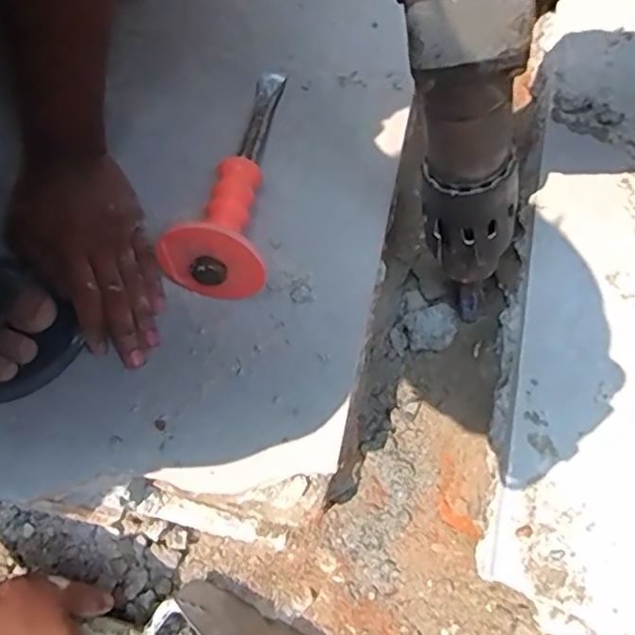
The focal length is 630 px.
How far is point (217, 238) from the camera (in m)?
0.455
